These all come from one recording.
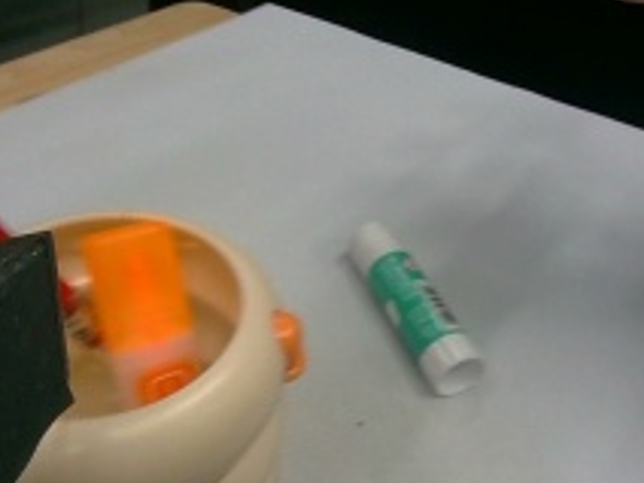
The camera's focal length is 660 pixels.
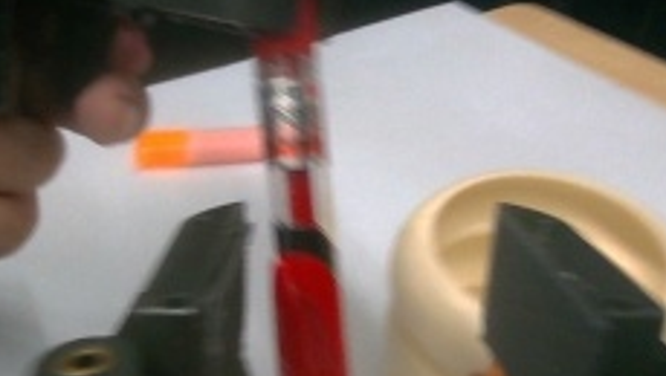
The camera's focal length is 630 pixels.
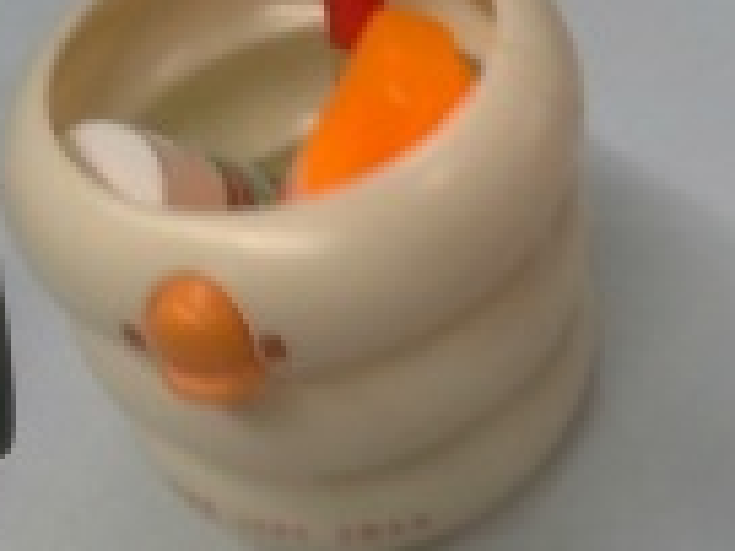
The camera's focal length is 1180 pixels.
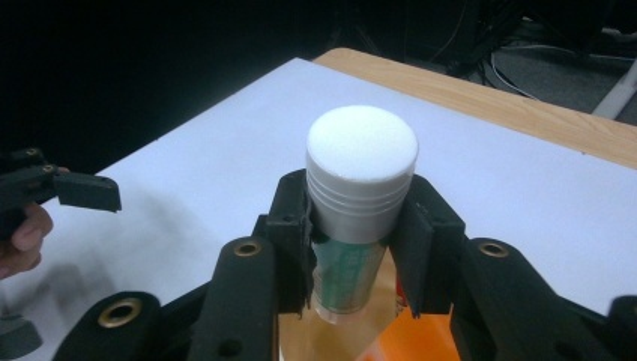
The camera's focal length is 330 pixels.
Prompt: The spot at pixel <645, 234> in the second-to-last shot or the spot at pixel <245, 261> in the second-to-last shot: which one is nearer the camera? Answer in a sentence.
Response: The spot at pixel <245, 261> in the second-to-last shot is in front.

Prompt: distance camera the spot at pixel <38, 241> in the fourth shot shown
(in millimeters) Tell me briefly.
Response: Depth: 217 millimeters.

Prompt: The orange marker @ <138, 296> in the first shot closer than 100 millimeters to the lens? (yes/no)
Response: no

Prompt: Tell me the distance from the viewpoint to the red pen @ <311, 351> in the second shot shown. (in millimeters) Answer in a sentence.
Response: I'd estimate 112 millimeters.

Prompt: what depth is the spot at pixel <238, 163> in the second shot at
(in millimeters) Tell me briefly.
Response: Roughly 424 millimeters from the viewpoint.

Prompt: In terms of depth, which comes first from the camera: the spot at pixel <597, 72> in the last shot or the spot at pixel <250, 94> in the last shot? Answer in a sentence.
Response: I'd say the spot at pixel <250, 94> in the last shot.

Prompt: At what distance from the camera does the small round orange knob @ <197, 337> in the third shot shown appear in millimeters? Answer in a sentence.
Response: The camera is 176 millimeters from the small round orange knob @ <197, 337> in the third shot shown.

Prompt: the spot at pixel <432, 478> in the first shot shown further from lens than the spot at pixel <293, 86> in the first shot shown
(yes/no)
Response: no

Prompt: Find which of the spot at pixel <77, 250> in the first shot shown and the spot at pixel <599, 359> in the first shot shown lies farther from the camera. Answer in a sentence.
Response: I'd go with the spot at pixel <599, 359> in the first shot shown.

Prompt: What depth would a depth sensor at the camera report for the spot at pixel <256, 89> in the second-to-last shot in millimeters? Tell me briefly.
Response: Maybe 253 millimeters.

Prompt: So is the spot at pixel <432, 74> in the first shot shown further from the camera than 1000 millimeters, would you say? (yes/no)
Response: no

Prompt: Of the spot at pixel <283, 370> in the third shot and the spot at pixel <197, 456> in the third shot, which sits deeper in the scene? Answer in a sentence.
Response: I'd go with the spot at pixel <197, 456> in the third shot.

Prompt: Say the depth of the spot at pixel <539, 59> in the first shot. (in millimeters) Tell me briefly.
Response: Around 946 millimeters.

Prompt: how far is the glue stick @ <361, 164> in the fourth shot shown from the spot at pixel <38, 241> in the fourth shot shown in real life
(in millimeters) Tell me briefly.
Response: Straight line: 247 millimeters.

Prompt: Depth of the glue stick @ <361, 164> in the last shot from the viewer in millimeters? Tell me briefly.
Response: Approximately 76 millimeters.

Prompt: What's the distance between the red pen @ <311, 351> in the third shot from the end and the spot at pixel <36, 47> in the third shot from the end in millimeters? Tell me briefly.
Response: Looks like 106 millimeters.

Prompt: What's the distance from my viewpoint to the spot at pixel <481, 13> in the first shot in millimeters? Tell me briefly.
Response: Maybe 1022 millimeters.

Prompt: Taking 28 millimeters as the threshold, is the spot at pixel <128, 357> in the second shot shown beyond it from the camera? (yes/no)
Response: yes

